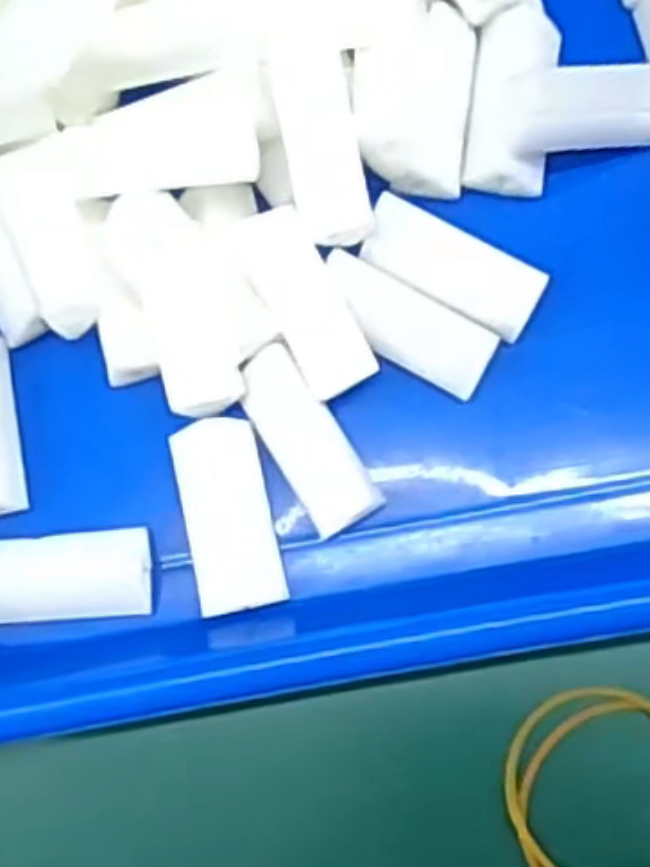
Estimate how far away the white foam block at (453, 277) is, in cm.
26.8
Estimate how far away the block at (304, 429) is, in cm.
26.3
